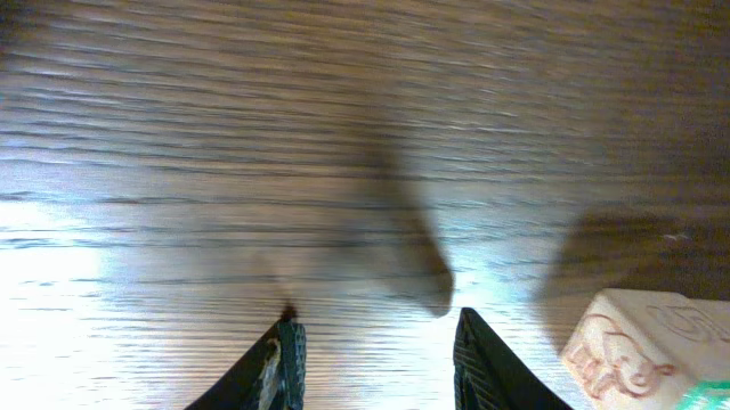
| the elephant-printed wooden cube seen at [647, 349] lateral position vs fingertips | Right by 0.07 metres. |
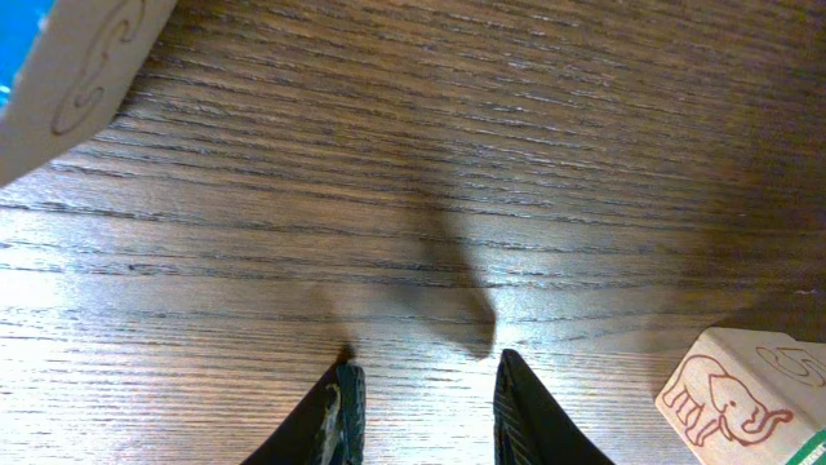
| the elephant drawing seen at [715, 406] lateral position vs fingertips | Right by 0.08 metres. |
